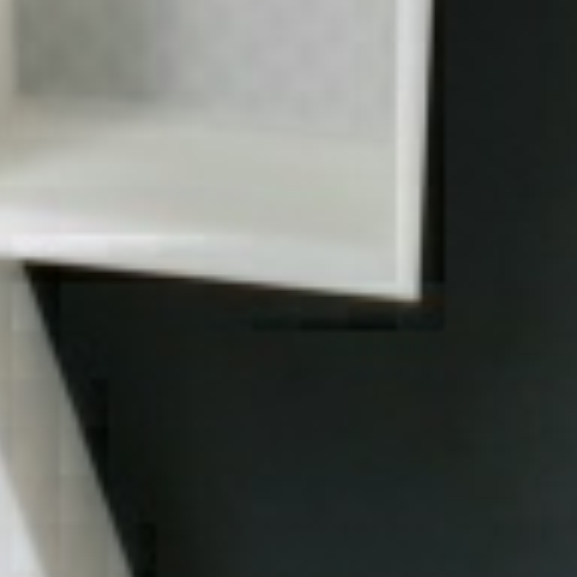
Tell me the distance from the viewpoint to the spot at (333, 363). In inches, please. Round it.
The spot at (333, 363) sits about 8 inches away.

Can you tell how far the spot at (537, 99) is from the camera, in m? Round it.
Roughly 0.19 metres from the viewpoint.

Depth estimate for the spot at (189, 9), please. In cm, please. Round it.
Maybe 19 centimetres.

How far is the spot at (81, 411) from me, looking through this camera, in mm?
Looks like 208 millimetres.

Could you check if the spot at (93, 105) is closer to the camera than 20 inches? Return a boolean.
true

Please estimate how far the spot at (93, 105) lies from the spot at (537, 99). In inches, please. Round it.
Approximately 3 inches.

